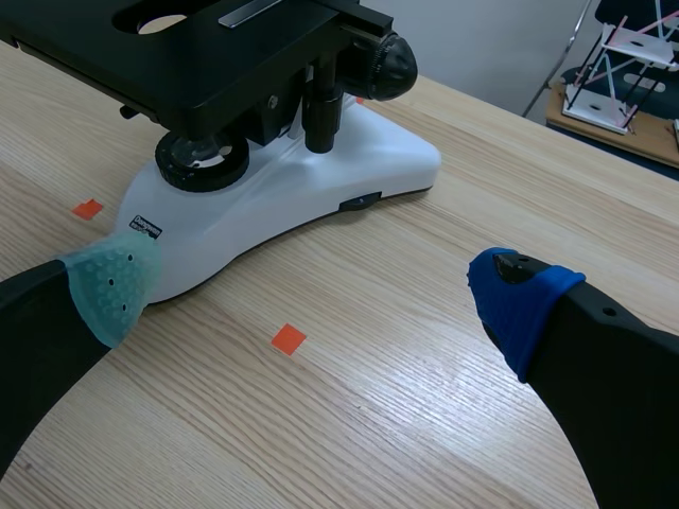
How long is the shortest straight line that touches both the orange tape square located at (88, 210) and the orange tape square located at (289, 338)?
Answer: 7.7 inches
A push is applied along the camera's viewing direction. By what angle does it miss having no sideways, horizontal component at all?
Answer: 35°
